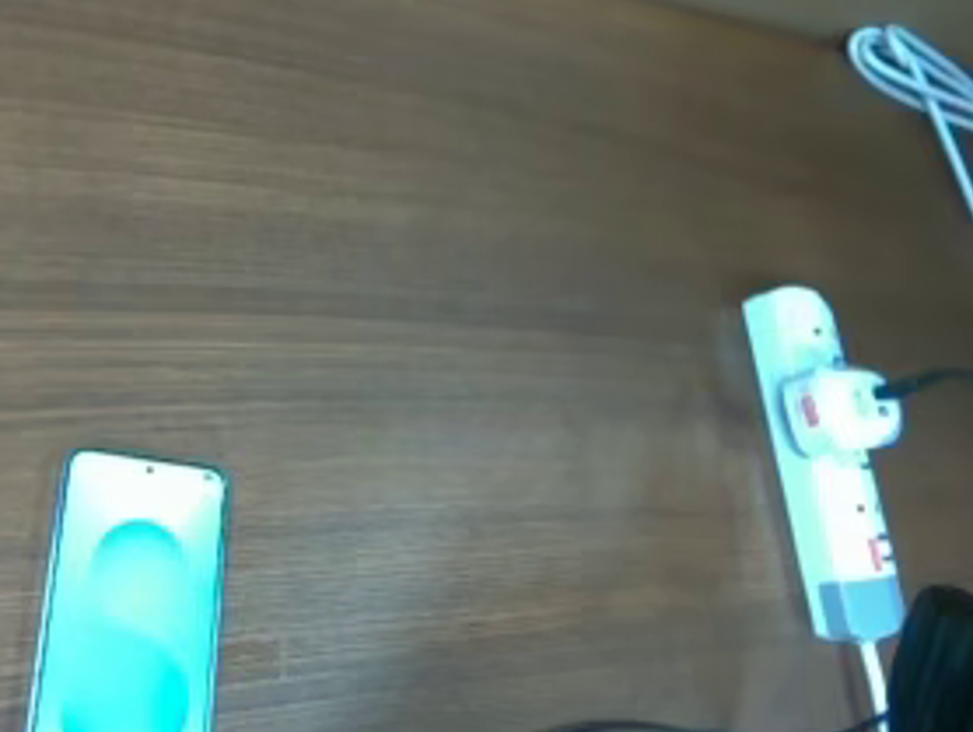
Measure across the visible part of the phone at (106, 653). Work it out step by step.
Physical size ≈ 6.9 cm
Edges: (39, 647), (214, 665)
Apparent size = √((214 - 39)² + (665 - 647)²) = 176 px
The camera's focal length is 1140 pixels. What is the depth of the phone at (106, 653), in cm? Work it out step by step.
Depth = focal length × physical size / apparent size = 1140 × 6.9 / 176 = 44.7 cm
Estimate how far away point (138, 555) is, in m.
0.45
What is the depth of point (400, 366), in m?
0.56
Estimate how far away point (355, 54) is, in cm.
61.0
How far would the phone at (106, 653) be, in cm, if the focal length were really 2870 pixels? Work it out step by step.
Depth = focal length × physical size / apparent size = 2870 × 6.9 / 176 = 112.5 cm
